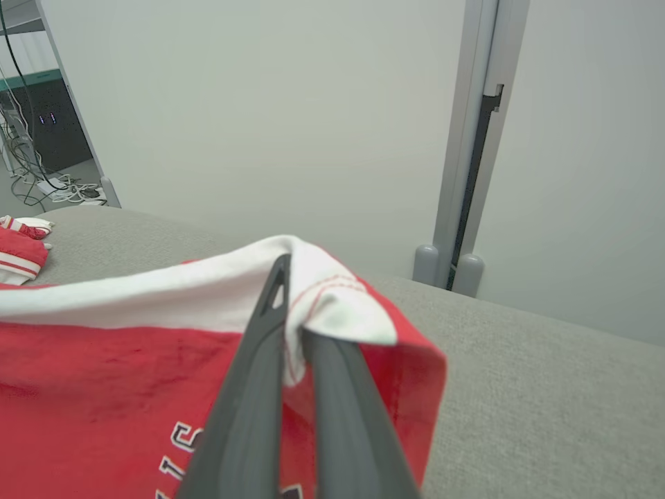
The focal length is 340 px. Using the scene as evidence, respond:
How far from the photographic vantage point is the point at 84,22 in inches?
27.10

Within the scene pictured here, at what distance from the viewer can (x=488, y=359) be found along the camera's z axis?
0.25 m

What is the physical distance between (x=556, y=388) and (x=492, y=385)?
0.139 feet

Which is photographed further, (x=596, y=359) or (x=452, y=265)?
(x=452, y=265)

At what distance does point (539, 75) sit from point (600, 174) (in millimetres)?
144

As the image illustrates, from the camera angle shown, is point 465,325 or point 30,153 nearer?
point 465,325

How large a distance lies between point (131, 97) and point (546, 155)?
0.83 metres

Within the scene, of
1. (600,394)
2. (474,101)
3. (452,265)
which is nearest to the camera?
(600,394)

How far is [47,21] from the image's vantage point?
2.391ft

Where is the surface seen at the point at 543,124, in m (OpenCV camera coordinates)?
(0.261, -0.156, 0.435)

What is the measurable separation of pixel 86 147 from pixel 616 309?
89.23 inches

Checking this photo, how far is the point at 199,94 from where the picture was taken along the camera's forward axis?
0.65m

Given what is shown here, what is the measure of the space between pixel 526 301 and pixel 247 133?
57.3 centimetres

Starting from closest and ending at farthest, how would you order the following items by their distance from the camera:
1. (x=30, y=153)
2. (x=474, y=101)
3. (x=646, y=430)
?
(x=646, y=430) < (x=474, y=101) < (x=30, y=153)

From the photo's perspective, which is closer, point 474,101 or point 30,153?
point 474,101

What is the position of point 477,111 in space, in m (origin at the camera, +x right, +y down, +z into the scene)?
(0.195, -0.186, 0.468)

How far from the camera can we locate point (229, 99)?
0.62m

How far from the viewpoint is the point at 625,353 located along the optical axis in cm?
26.5

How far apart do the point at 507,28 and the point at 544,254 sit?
0.31m

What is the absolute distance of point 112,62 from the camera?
2.334 feet

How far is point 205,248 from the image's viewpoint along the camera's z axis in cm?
39.3

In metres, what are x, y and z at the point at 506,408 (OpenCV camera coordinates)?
(0.108, 0.098, 0.217)

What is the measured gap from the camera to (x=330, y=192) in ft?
2.06
